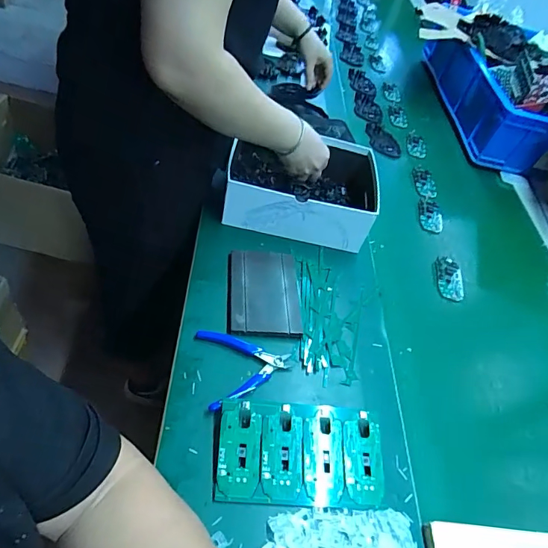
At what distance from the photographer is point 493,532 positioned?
1.515 ft

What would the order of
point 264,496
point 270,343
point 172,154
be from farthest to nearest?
point 172,154
point 270,343
point 264,496

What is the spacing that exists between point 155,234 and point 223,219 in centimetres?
15.2

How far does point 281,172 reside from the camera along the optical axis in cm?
76.9

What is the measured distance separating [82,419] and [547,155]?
1.131m

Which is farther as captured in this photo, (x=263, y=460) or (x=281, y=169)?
(x=281, y=169)

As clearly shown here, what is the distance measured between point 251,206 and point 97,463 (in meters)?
0.423

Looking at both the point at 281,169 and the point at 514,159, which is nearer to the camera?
the point at 281,169

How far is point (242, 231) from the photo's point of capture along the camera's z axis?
0.689 metres

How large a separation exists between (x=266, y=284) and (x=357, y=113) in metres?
0.685

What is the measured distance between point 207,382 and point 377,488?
0.745 ft

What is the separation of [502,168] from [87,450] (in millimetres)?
1081

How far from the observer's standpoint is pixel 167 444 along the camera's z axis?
17.97 inches

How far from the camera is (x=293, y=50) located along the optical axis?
1.085 metres

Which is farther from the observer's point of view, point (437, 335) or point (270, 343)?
point (437, 335)

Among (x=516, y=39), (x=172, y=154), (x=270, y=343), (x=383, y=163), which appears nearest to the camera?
(x=270, y=343)

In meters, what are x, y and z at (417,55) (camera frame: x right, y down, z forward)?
(0.443, -0.674, 1.375)

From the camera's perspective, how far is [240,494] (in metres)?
0.430

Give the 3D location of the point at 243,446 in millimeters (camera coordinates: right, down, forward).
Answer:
(-35, 191, 456)

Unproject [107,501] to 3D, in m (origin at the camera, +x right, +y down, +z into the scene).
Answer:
(-0.138, 0.189, 0.336)

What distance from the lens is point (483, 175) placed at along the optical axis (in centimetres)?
112.0

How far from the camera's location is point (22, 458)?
0.841ft

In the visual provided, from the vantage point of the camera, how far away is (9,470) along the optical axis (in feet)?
0.802
